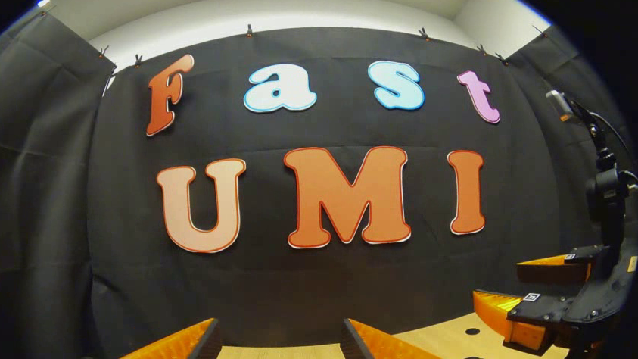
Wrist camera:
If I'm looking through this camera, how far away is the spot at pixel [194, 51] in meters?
0.839
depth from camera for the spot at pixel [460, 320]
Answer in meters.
0.628
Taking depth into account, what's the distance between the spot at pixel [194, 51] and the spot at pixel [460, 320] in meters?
1.620
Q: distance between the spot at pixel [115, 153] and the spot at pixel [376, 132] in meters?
0.950
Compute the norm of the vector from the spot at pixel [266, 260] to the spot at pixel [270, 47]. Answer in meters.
0.943
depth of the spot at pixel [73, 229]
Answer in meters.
0.473
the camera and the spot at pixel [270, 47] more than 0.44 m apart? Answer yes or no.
yes
